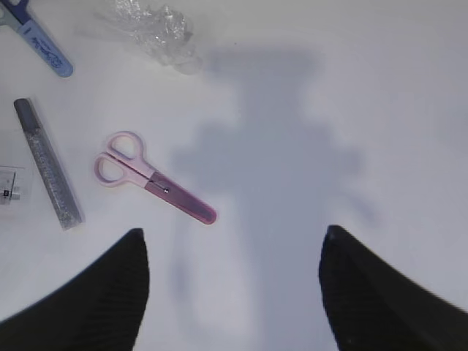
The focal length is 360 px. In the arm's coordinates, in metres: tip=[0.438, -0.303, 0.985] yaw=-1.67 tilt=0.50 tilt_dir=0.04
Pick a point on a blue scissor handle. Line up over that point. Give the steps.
Blue scissor handle: pixel (30, 31)
Going straight down, the gripper lands at: (245, 206)
Error right in the image: about -0.205 m
Error up in the image: about 0.169 m
Image right, in the arm's axes = (cos(yaw), sin(yaw)) = (cos(-1.67), sin(-1.67)) = (-0.099, -0.995)
Image up, in the arm's axes = (-sin(yaw), cos(yaw)) = (0.995, -0.099)
Move = error right * image right + error up * image up = -0.205 * (-0.099, -0.995) + 0.169 * (0.995, -0.099) = (0.188, 0.187) m
Goal = tip + move = (0.438, -0.303) + (0.188, 0.187) = (0.626, -0.116) m
Length of the move = sqrt(0.188^2 + 0.187^2) = 0.265 m
Lined up already (within 0.02 m)? 0.265 >= 0.02, so no
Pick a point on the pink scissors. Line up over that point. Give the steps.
Pink scissors: pixel (139, 173)
Going straight down, the gripper lands at: (245, 206)
Error right in the image: about -0.095 m
Error up in the image: about 0.030 m
Image right, in the arm's axes = (cos(yaw), sin(yaw)) = (cos(-1.67), sin(-1.67)) = (-0.099, -0.995)
Image up, in the arm's axes = (-sin(yaw), cos(yaw)) = (0.995, -0.099)
Move = error right * image right + error up * image up = -0.095 * (-0.099, -0.995) + 0.030 * (0.995, -0.099) = (0.039, 0.092) m
Goal = tip + move = (0.438, -0.303) + (0.039, 0.092) = (0.477, -0.211) m
Length of the move = sqrt(0.039^2 + 0.092^2) = 0.100 m
Lined up already (within 0.02 m)? 0.100 >= 0.02, so no
